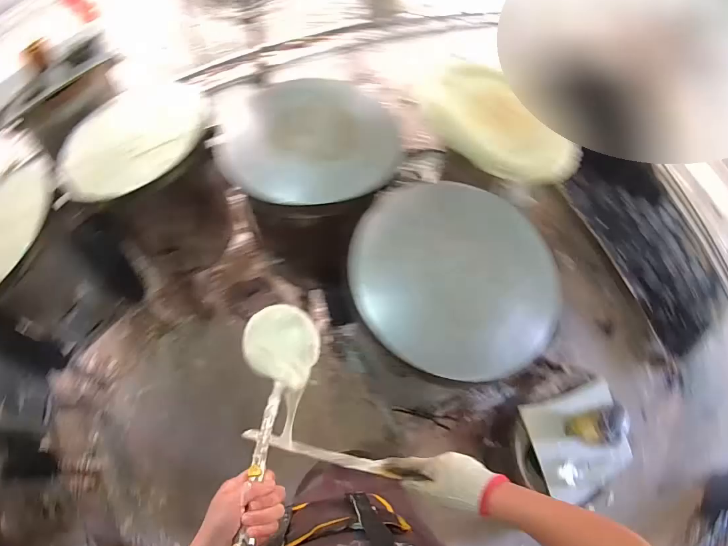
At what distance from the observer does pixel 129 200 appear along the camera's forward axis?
0.878 m

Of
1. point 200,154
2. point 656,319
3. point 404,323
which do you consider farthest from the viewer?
point 656,319

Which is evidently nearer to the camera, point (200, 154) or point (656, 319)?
point (200, 154)

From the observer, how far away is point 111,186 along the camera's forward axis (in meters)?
0.780

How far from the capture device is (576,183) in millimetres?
1816

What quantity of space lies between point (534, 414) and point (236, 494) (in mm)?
856

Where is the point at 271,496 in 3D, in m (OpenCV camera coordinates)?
(-0.092, 0.229, 0.368)

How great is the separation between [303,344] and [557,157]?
73.2cm

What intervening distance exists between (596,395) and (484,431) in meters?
0.345

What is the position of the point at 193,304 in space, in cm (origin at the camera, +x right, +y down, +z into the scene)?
(-66.1, 11.4, 149.3)

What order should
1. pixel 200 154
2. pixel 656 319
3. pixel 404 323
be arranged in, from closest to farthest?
pixel 404 323 → pixel 200 154 → pixel 656 319

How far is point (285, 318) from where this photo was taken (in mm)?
559

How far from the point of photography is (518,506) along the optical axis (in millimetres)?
401

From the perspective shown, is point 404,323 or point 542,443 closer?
point 404,323

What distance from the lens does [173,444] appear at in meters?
1.267

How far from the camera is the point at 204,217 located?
104.0 centimetres

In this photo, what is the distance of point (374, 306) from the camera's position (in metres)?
0.702

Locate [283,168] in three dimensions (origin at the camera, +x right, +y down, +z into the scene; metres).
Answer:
(-0.159, -0.213, 0.801)

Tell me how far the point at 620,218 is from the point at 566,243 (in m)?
0.368

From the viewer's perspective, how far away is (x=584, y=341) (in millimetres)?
1810

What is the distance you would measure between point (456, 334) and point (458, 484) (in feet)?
0.942

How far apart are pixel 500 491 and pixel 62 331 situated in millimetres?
1211
